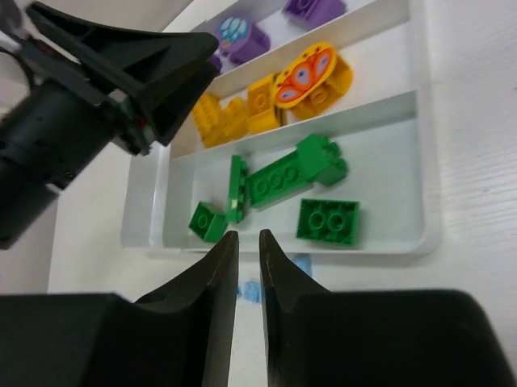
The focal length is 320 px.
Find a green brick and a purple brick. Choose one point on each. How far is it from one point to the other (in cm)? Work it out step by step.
Green brick: at (327, 221), depth ≈ 23.5 cm
Purple brick: at (243, 42), depth ≈ 31.9 cm
Offset across the image ≈ 18.5 cm
Depth offset = 31.9 - 23.5 = 8.4 cm
Total distance = sqrt(offset across the image^2 + depth offset^2) = sqrt(18.5^2 + 8.4^2) = 20.3 cm
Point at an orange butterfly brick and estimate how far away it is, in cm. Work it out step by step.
Location: (317, 80)
Edge pixels: (283, 108), (340, 58)
Span in the image = sqrt((340 - 283)^2 + (108 - 58)^2) = 76 px
Real span ≈ 5.9 cm
Distance from the camera = focal length * real span / span in the image = 320 * 5.9 / 76 = 24.8 cm
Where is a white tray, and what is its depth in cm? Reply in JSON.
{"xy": [381, 122], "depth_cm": 23.9}
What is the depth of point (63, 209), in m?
0.694
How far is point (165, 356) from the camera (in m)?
0.052
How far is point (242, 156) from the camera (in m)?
0.331
